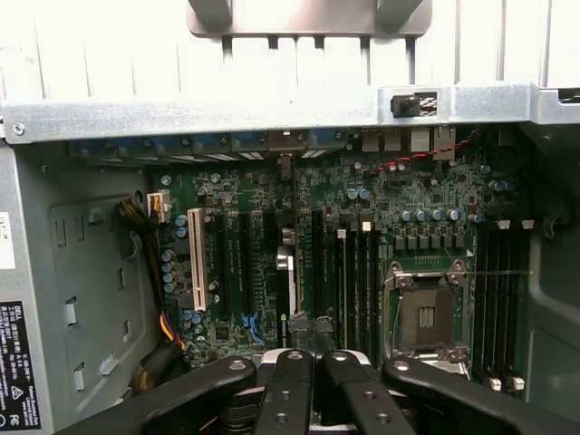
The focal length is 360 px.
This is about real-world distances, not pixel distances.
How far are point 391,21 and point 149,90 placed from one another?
21.3 cm

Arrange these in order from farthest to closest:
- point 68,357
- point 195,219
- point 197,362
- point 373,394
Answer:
point 197,362
point 195,219
point 68,357
point 373,394

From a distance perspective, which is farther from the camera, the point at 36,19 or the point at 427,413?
the point at 36,19

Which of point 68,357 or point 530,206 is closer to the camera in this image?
point 68,357

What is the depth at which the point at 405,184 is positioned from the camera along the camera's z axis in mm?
303

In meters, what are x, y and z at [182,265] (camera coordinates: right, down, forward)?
(-0.092, 0.037, 0.309)

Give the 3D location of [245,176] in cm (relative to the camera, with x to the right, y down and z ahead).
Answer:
(-3.7, -3.8, 30.1)

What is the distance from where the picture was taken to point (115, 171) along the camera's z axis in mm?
247

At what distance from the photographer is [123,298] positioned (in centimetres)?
25.3

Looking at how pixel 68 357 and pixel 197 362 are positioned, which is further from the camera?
pixel 197 362

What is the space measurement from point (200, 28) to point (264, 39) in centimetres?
5.4

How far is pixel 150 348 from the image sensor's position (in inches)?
11.60

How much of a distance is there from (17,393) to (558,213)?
37.2 centimetres

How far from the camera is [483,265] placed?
1.023 feet

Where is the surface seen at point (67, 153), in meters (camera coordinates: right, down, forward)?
(-0.120, -0.037, 0.191)

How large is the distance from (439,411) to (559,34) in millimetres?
362

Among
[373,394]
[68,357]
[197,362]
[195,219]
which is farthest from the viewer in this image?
[197,362]

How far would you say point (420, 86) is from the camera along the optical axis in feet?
0.494

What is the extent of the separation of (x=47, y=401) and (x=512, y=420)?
19.5 cm

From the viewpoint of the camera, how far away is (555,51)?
310 mm

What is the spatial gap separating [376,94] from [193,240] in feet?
0.647

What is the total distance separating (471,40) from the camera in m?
0.308

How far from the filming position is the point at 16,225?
0.158 m
